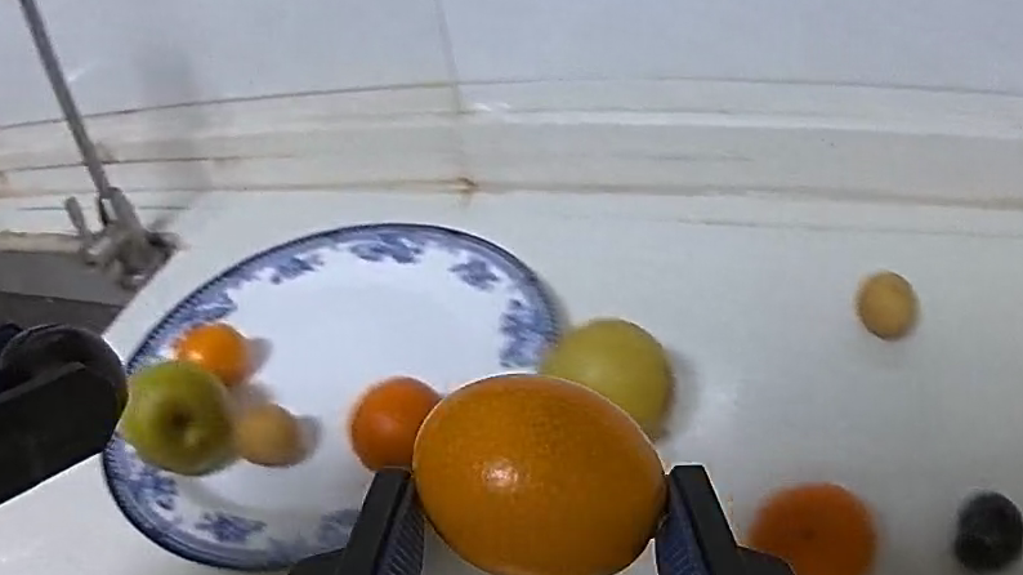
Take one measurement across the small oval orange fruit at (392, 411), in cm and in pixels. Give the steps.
Physical size ≈ 3.7 cm
Edge pixels: (368, 467), (408, 377)
Apparent size = sqrt((408 - 368)^2 + (467 - 377)^2) = 98 px
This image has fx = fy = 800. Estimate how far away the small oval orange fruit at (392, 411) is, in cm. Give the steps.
Depth = focal length * physical size / apparent size = 800 * 3.7 / 98 = 30.2 cm
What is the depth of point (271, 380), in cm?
35.6
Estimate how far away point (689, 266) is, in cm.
38.6
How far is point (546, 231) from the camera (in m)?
0.430
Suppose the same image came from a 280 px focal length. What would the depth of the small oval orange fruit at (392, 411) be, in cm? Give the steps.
Depth = focal length * physical size / apparent size = 280 * 3.7 / 98 = 10.6 cm
